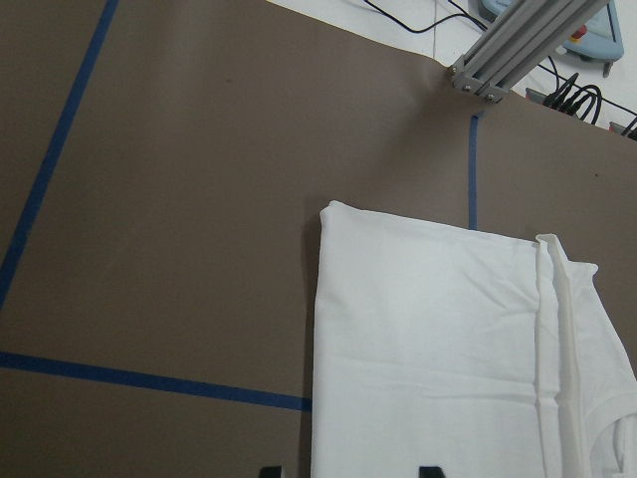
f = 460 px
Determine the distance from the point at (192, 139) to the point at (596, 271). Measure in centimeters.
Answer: 46.2 cm
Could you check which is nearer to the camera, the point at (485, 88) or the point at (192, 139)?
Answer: The point at (192, 139)
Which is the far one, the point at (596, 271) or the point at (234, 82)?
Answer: The point at (596, 271)
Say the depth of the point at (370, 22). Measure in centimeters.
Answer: 68.9 cm
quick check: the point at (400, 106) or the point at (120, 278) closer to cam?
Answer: The point at (120, 278)
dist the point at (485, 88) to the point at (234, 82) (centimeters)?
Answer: 28.9 cm
